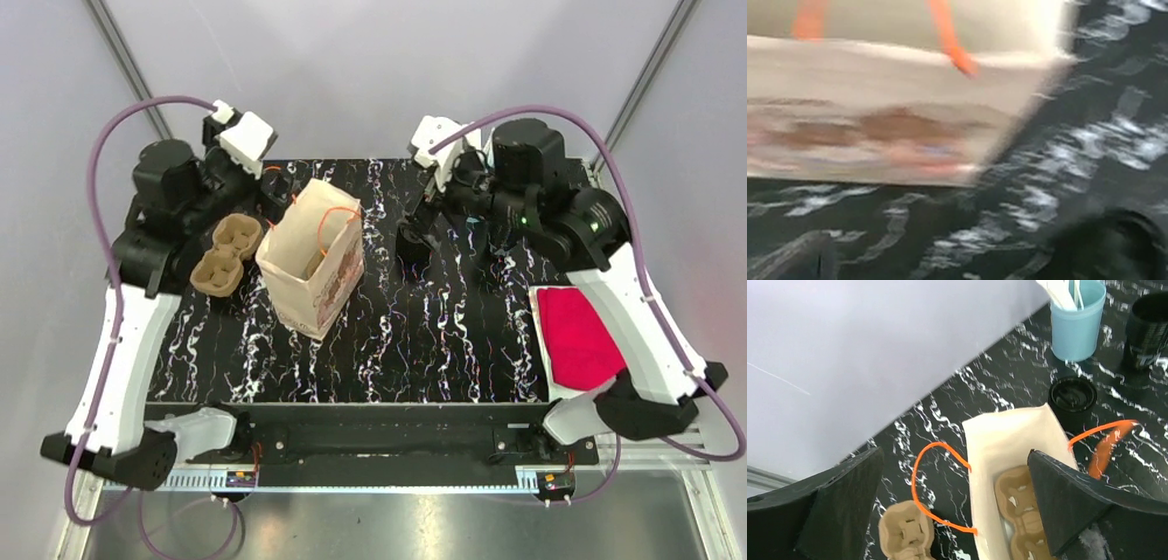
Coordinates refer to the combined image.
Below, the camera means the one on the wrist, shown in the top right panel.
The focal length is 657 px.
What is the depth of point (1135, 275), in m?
0.551
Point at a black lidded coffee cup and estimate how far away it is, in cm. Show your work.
Pixel: (1110, 259)
Endpoints: (1042, 269), (1167, 259)
Apparent size = √((1167 - 1042)² + (269 - 259)²) = 125 px
Physical size ≈ 11.1 cm
Distance from the camera = focal length × physical size / apparent size = 657 × 11.1 / 125 = 58.3 cm
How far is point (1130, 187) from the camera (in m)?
0.661
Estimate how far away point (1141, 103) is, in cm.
69.8
